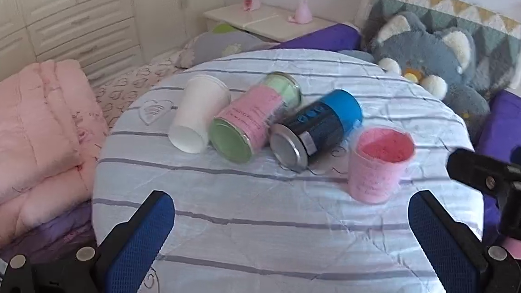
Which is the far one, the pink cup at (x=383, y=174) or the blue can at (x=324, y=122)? The blue can.
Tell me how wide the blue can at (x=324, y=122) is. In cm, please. 5.8 cm.
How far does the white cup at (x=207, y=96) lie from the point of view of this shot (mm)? 375 mm.
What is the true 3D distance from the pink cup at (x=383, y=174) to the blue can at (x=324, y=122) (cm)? 9.8 cm.
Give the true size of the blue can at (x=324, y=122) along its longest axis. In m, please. 0.125 m.
